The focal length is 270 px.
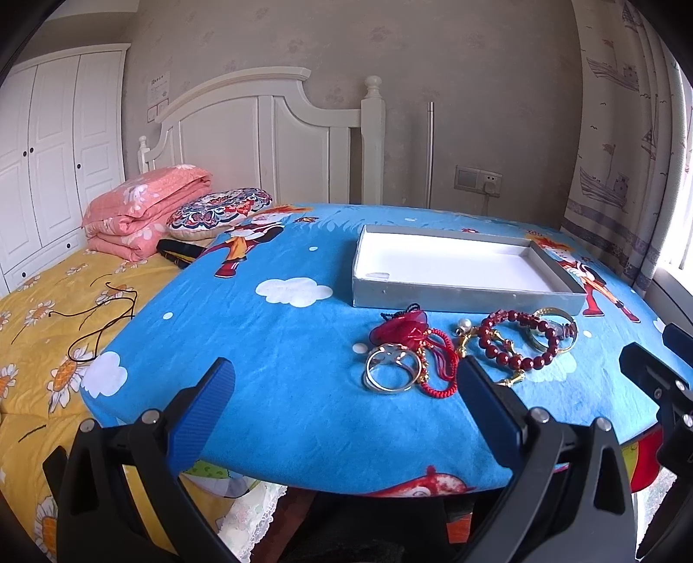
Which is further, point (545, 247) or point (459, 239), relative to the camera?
point (545, 247)

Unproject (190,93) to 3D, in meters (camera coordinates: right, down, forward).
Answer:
(-0.760, -0.938, 0.889)

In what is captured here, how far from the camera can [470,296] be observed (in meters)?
0.244

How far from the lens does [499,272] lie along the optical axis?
0.327m

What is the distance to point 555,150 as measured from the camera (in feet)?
2.095

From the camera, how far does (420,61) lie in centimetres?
66.4

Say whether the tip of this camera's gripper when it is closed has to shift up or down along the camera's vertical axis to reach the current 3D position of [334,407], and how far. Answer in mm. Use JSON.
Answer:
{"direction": "down", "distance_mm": 49}

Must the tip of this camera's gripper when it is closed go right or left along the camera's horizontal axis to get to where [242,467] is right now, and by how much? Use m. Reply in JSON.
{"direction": "left", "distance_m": 0.063}

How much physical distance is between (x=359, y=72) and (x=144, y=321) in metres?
1.005

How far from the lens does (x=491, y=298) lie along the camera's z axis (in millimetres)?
243

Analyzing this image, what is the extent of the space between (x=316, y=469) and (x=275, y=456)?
0.026 meters

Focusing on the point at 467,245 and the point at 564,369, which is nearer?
the point at 564,369

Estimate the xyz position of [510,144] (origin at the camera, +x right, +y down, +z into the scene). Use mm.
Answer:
(576, -489, 706)

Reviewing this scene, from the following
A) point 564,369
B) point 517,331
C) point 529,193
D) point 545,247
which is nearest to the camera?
point 564,369

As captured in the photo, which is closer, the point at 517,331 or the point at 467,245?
the point at 517,331

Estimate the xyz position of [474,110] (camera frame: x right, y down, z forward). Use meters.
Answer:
(0.443, -0.602, 0.695)

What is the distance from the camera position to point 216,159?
105.6 cm

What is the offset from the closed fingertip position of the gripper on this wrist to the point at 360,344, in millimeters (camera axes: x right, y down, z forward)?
(13, 16, 93)

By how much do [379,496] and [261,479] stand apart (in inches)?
2.83

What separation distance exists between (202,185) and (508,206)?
4.280 feet

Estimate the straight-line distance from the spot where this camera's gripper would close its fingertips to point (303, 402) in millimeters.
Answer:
69

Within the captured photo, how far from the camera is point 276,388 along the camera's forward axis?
0.182m

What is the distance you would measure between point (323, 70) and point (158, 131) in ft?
3.740

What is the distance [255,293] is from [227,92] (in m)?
1.118

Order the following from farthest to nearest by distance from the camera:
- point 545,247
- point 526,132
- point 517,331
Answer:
point 526,132 > point 545,247 > point 517,331

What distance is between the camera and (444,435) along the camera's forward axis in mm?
145

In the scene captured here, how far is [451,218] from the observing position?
0.551m
